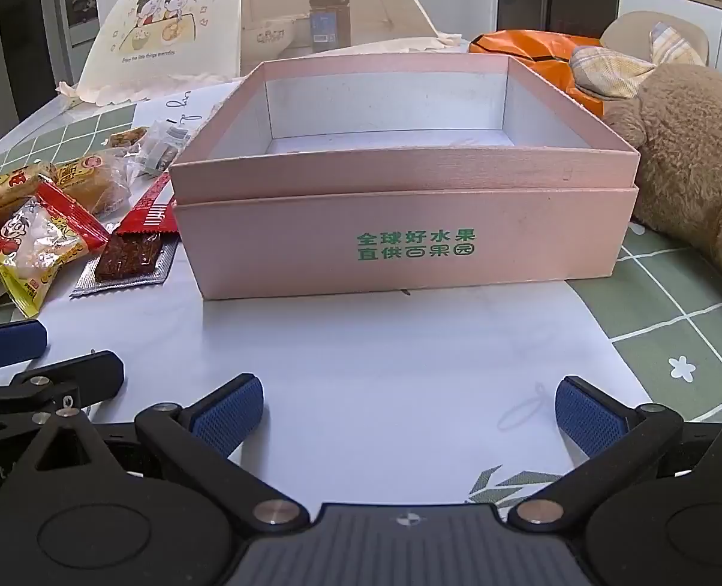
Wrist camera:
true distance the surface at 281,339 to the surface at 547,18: 177 cm
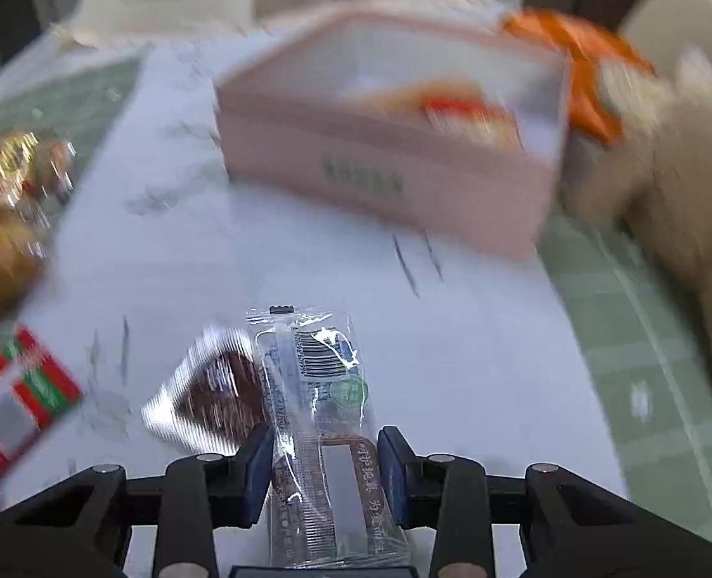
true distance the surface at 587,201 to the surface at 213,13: 52 cm
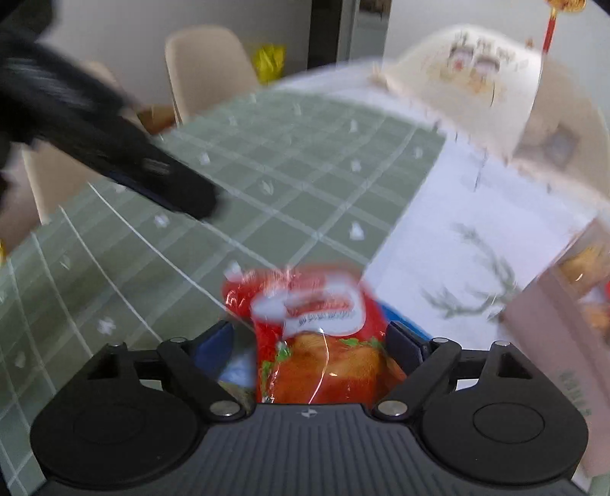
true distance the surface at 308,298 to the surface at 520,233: 28 cm
